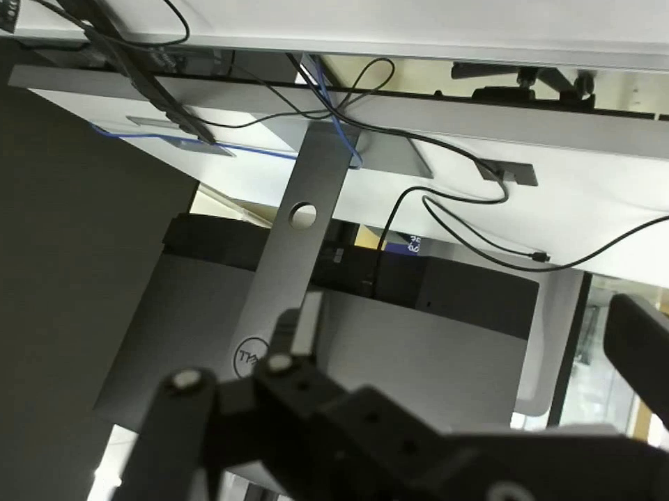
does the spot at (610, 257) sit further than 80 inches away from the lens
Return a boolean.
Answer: false
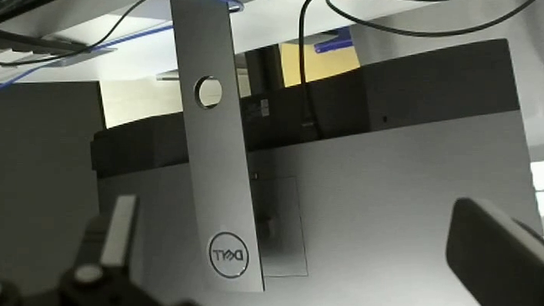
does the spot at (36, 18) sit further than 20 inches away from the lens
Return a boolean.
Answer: true
